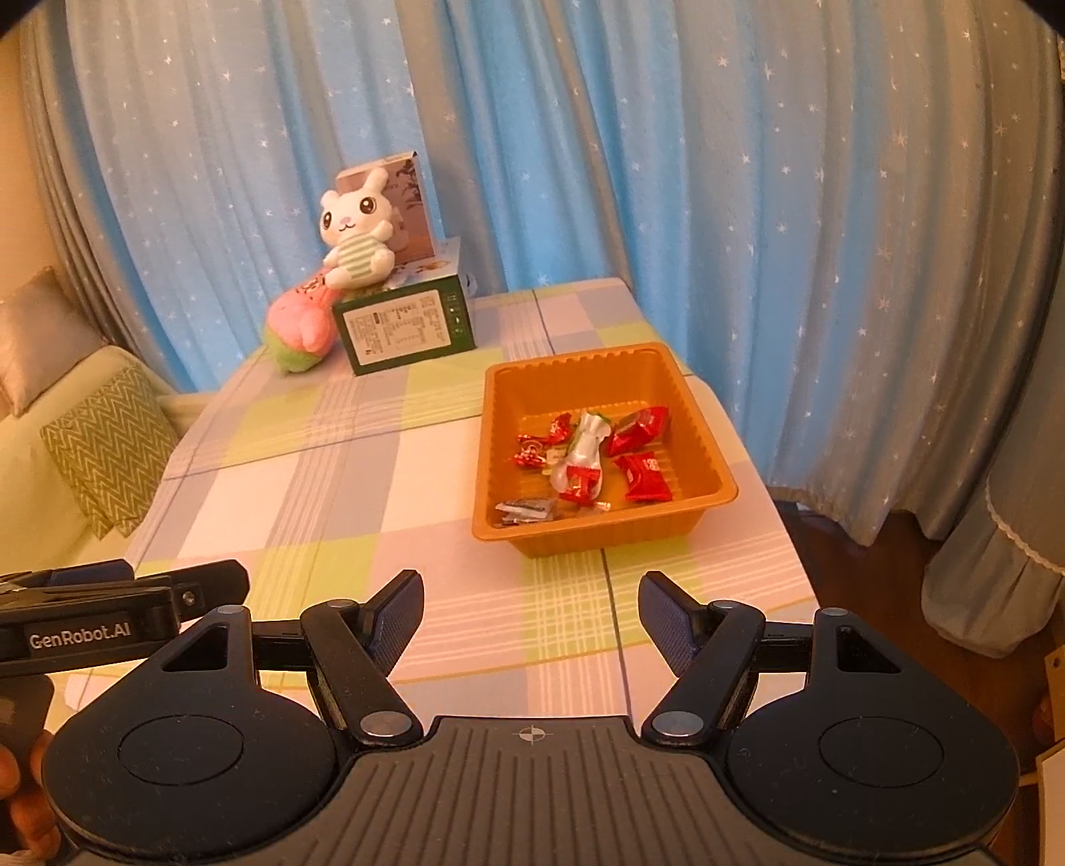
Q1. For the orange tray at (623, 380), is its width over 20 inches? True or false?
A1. False.

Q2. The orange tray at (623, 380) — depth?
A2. Approx. 23.4 inches.

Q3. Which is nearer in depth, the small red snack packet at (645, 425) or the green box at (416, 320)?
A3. The small red snack packet.

